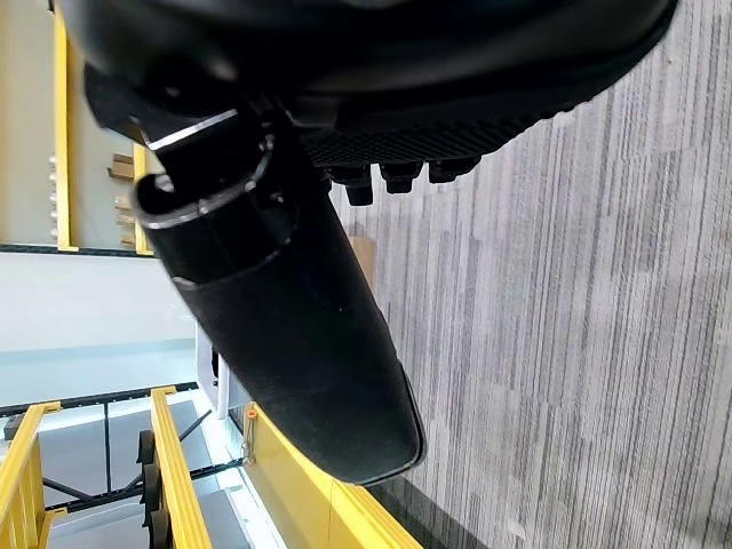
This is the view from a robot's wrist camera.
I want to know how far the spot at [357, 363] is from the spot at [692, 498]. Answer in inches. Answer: 27.9 in.
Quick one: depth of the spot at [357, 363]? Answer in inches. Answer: 2.7 in.
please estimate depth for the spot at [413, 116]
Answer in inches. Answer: 2.4 in.
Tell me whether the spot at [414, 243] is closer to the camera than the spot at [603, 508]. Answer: No.
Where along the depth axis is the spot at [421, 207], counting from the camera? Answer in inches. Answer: 37.6 in.
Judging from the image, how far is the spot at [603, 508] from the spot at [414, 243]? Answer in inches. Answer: 27.4 in.
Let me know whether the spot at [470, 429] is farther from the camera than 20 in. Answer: Yes.
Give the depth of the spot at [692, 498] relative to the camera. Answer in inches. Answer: 19.3 in.
